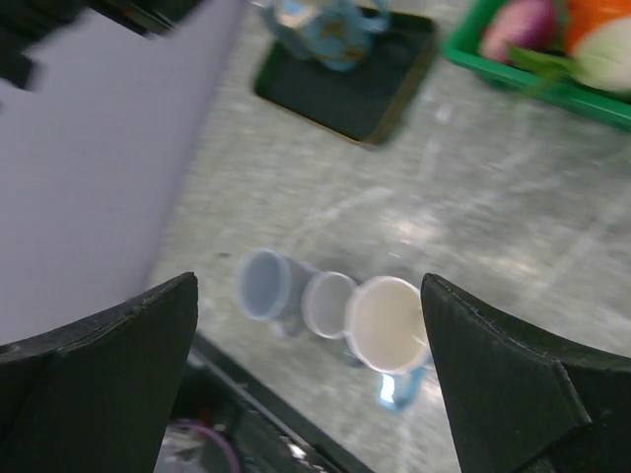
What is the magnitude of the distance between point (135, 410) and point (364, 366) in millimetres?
392

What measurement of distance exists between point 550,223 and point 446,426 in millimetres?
229

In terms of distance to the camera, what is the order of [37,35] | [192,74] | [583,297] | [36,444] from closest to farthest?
[36,444] → [37,35] → [583,297] → [192,74]

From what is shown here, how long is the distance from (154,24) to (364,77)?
0.392 m

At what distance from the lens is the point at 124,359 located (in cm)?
9.5

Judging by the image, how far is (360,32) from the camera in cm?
52.9

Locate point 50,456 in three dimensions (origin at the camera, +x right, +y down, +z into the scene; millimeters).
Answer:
(-52, 43, 73)

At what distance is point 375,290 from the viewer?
355mm

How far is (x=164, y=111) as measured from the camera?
0.757 m

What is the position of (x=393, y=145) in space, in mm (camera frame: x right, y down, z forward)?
(92, -116, 504)

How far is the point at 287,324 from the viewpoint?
0.456 metres

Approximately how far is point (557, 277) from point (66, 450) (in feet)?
1.297

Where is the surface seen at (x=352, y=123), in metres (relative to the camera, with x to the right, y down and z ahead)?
(0.042, -0.157, 0.548)

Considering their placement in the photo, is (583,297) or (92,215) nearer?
(583,297)

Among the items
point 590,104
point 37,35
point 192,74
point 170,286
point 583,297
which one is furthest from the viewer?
point 192,74

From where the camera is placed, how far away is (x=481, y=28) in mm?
419

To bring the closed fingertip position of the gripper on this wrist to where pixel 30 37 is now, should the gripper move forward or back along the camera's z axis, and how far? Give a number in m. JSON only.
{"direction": "forward", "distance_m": 0.073}

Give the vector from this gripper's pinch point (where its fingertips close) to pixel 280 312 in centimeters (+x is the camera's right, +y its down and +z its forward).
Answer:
(-4.3, 7.1, 29.2)

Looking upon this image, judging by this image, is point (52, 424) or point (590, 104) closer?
point (52, 424)

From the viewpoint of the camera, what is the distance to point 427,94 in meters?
0.490

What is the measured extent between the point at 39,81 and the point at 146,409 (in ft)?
2.286

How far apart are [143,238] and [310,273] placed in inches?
18.01

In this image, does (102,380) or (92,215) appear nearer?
(102,380)

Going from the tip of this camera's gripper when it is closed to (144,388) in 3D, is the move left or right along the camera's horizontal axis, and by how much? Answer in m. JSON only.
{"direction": "left", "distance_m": 0.043}

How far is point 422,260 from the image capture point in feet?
1.466

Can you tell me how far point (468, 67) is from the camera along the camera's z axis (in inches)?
15.83

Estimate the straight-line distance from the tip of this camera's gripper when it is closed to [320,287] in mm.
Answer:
276
